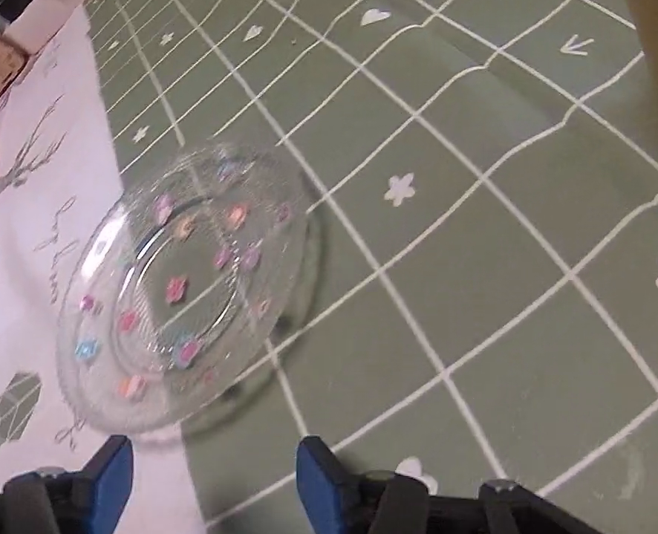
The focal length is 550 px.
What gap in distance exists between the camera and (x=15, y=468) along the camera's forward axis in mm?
248

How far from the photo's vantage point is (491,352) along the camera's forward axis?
0.521 ft

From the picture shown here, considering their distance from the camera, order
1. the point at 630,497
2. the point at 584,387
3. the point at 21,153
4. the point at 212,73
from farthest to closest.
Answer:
the point at 21,153, the point at 212,73, the point at 584,387, the point at 630,497

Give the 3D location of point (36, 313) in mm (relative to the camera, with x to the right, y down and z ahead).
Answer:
(-178, 27, 306)

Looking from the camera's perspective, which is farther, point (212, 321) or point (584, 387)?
point (212, 321)

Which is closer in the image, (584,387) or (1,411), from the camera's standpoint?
(584,387)

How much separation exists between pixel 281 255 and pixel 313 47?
0.126 metres

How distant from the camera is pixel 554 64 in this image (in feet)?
0.636

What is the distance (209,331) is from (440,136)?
12.1 centimetres

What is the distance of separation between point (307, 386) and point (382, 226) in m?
0.064

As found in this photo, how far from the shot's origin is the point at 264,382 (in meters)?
0.196

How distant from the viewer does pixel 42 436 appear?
0.810 ft

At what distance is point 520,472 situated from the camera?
13.7cm

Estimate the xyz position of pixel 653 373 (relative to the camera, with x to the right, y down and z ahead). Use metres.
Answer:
(0.089, 0.025, 0.130)

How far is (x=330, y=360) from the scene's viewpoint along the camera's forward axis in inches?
7.35

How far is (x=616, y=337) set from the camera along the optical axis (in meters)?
0.140

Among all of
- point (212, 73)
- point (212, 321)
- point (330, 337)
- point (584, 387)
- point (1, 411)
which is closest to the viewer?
point (584, 387)

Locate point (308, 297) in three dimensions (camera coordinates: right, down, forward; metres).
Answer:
(-0.007, 0.011, 0.205)

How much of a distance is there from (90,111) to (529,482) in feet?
1.361

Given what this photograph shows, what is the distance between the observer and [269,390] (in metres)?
0.193

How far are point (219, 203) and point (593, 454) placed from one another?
19.4 centimetres

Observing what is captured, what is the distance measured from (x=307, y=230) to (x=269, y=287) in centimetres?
2.7

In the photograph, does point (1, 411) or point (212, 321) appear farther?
point (1, 411)
